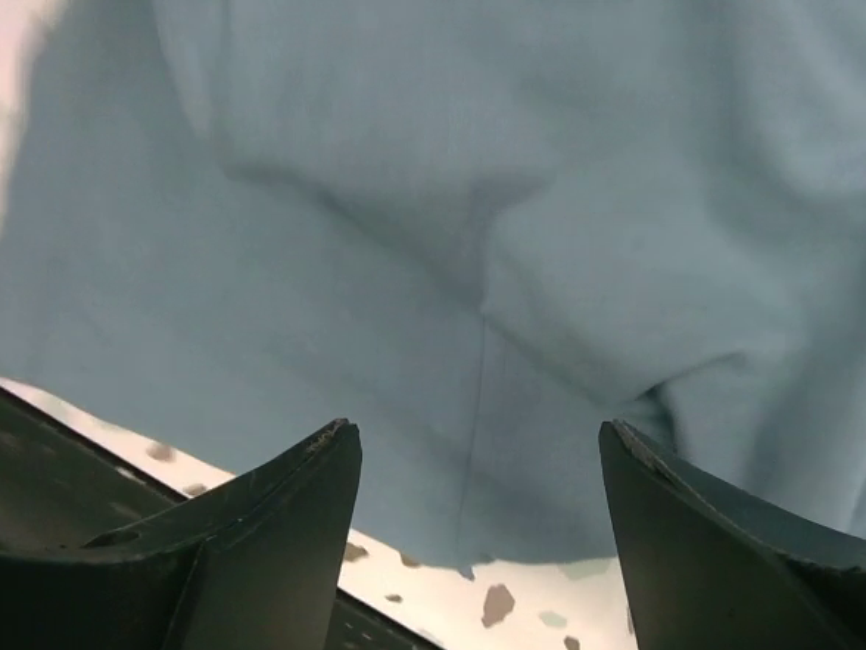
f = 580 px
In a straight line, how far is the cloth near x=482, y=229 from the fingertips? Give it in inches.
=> It's 3.1in.
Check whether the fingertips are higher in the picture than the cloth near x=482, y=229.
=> No.
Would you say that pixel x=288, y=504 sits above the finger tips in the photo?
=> No.
